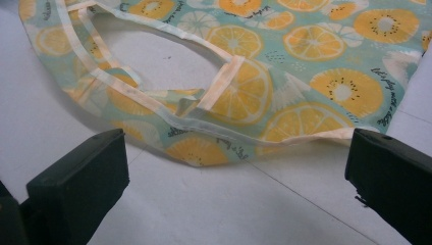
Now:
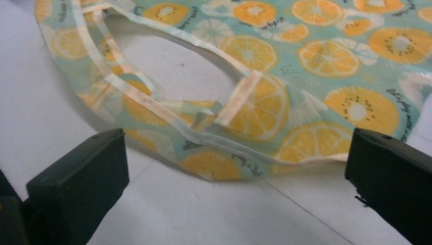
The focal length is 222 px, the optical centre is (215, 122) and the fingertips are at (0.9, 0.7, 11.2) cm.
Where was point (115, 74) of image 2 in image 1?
[102, 69]
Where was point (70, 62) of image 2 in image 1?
[55, 58]
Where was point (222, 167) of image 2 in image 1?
[208, 152]
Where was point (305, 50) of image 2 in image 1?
[290, 36]
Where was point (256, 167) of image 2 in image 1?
[241, 150]
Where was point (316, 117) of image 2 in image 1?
[299, 98]
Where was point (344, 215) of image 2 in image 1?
[331, 194]
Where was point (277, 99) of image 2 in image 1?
[260, 82]
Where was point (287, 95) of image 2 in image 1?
[270, 78]
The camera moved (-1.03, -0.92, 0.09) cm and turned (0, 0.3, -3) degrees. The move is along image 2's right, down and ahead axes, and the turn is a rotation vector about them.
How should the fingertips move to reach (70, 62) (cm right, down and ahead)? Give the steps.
Same point in image 1: (55, 58)
Lens distortion: small
Corrected for the turn = (55, 58) rotated by (0, -0.3, 3) degrees = (57, 49)
Parallax in x = 57 − 70 = -13 px
Pixels from centre = 57 − 215 = -158 px
Depth = (focal length × move right − pixels from centre × move ahead) ÷ parallax = (222 × (-1.03) − (-158) × 0.09) ÷ (-13) = (-228.66 − (-14.22)) ÷ (-13) = -214.44 ÷ (-13) = 16.5 cm
Right of the camera = (x − centre x) × depth ÷ focal length = (70 − 215) × 16.5 ÷ 222 = -10.8 cm
Down from the camera = (y − centre y) × depth ÷ focal length = (62 − 122) × 16.5 ÷ 222 = -4.5 cm
From the fingertips = (right, down, depth) − fingertips = (-10.8, -4.5, 16.5) − (0.9, 0.7, 11.2) = (-11.7, -5.2, 5.3) cm
If I closed now, would that point be between the fingertips? no
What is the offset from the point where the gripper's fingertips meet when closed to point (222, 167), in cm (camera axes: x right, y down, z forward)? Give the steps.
Same point in image 1: (208, 152)
Lens distortion: small
Corrected for the turn = (208, 152) rotated by (0, -0.3, 3) degrees = (205, 152)
Parallax in x = 205 − 222 = -17 px
Pixels from centre = 205 − 215 = -10 px
Depth = (focal length × move right − pixels from centre × move ahead) ÷ parallax = (222 × (-1.03) − (-10) × 0.09) ÷ (-17) = (-228.66 − (-0.9)) ÷ (-17) = -227.76 ÷ (-17) = 13.4 cm
Right of the camera = (x − centre x) × depth ÷ focal length = (222 − 215) × 13.4 ÷ 222 = 0.4 cm
Down from the camera = (y − centre y) × depth ÷ focal length = (167 − 122) × 13.4 ÷ 222 = 2.7 cm
From the fingertips = (right, down, depth) − fingertips = (0.4, 2.7, 13.4) − (0.9, 0.7, 11.2) = (-0.5, 2.0, 2.2) cm
If I closed now, would that point be between the fingertips? no
